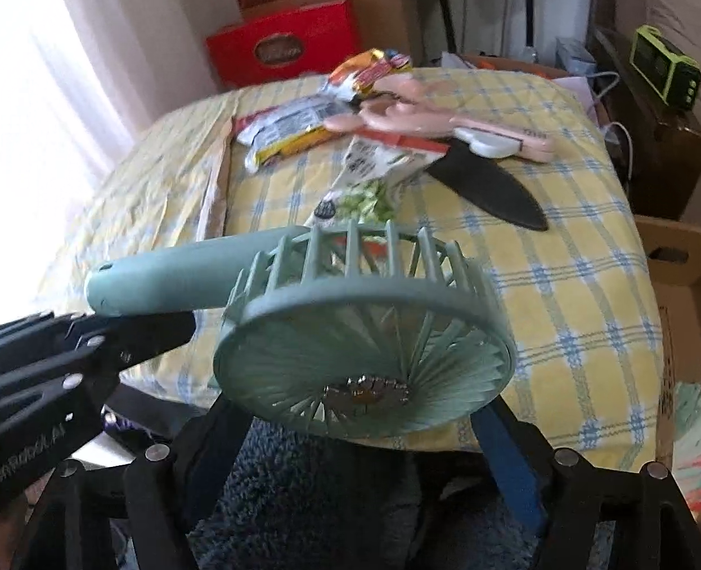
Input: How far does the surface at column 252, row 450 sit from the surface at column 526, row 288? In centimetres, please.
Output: 16.0cm
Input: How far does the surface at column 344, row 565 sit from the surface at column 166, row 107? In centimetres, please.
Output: 69.2cm
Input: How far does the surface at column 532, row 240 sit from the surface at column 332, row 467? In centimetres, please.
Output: 16.5cm
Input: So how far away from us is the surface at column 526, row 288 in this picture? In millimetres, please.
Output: 168mm
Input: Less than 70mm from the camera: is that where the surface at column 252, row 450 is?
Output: nope
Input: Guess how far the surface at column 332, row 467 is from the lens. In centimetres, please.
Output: 13.8cm
